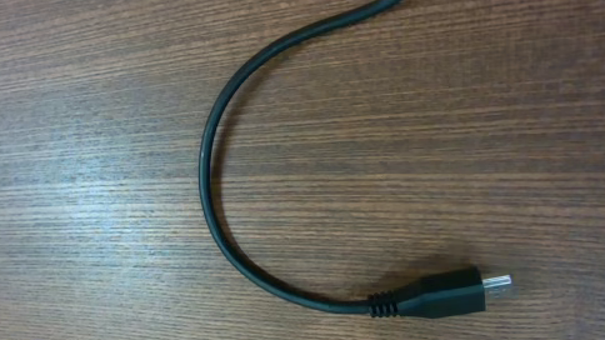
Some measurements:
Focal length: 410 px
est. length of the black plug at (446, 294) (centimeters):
6
